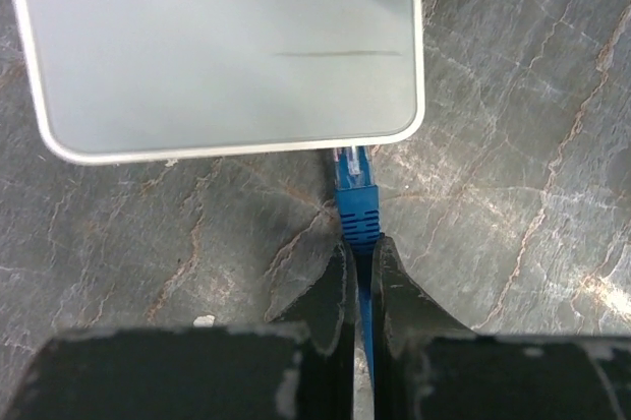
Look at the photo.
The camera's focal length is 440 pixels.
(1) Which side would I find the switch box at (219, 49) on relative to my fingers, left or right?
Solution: Left
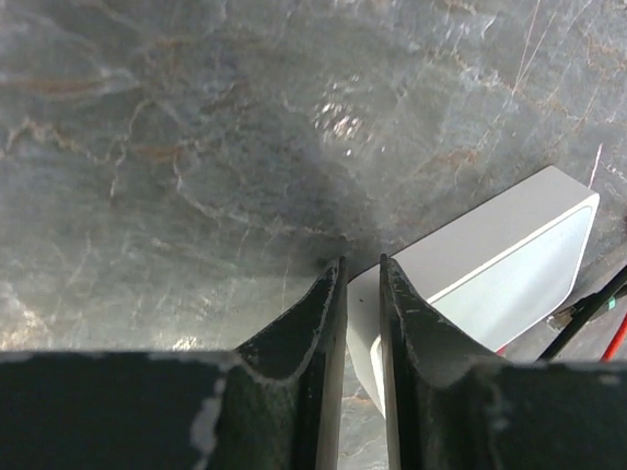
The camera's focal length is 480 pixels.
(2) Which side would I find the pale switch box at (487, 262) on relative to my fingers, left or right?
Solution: Right
